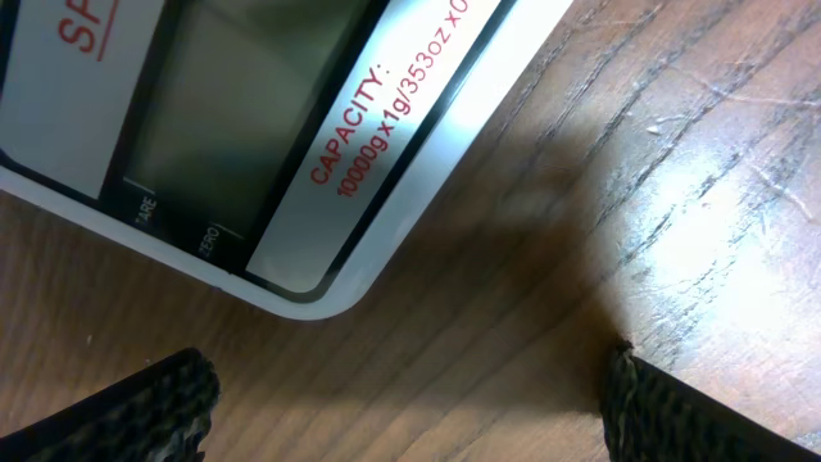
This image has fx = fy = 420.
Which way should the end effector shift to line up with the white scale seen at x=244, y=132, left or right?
It's left for the white scale seen at x=244, y=132.
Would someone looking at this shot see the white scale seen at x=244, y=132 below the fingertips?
No.
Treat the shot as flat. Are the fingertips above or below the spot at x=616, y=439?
The fingertips appear above the spot at x=616, y=439 in the shot.
